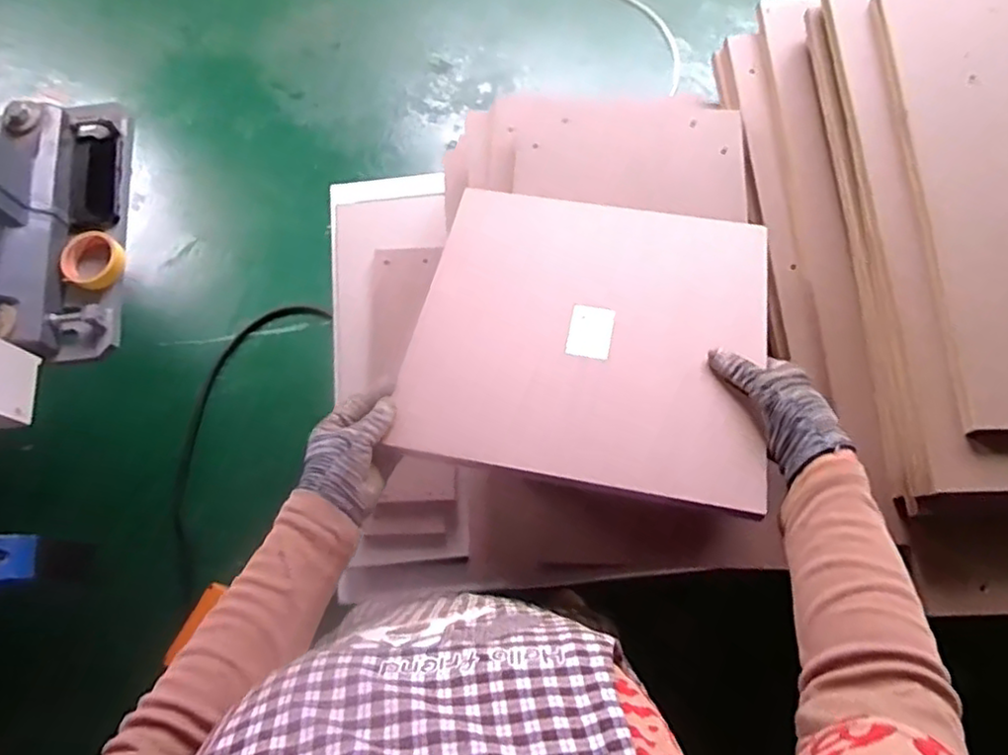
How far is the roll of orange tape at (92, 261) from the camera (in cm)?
106.3
